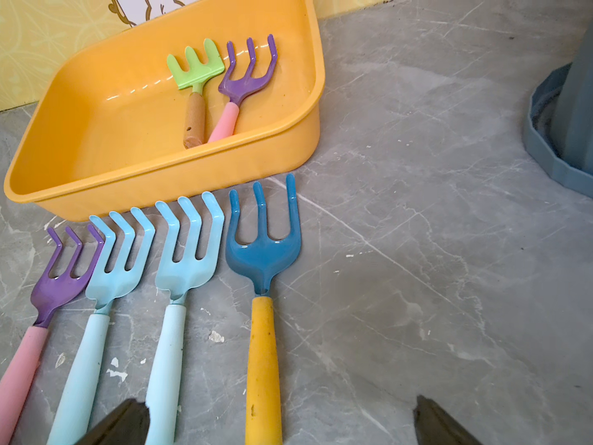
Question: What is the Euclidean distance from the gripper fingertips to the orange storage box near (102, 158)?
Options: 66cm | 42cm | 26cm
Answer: 42cm

